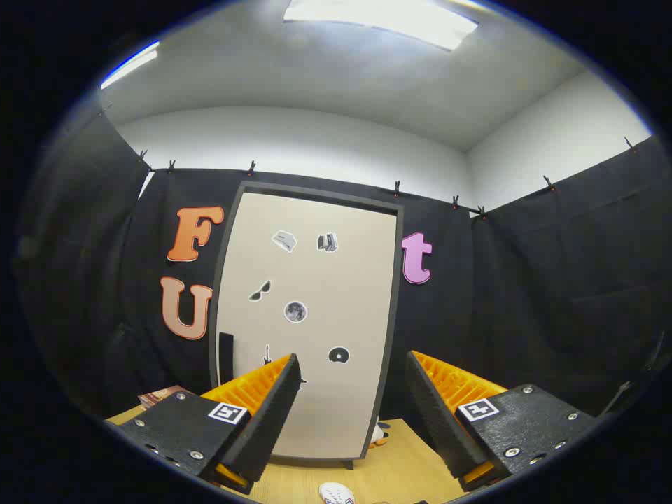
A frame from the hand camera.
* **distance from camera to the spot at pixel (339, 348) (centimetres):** 40.5
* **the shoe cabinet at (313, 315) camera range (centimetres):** 41.3
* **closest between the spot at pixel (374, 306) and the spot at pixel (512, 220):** spot at pixel (374, 306)
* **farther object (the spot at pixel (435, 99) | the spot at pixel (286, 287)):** spot at pixel (435, 99)
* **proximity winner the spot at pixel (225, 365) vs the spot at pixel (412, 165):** spot at pixel (225, 365)
